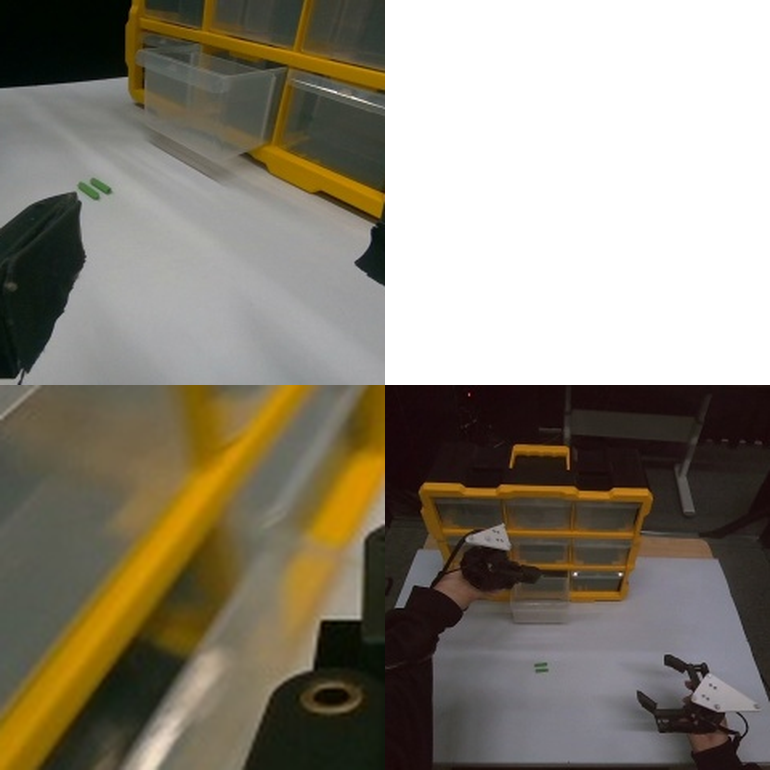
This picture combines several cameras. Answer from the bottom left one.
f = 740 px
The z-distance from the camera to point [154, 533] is 8 inches.
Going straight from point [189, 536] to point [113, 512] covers 1 inch.
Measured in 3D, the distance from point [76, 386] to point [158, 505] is 2 inches.
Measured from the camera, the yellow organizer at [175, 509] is 8 inches away.
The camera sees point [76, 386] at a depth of 6 inches.
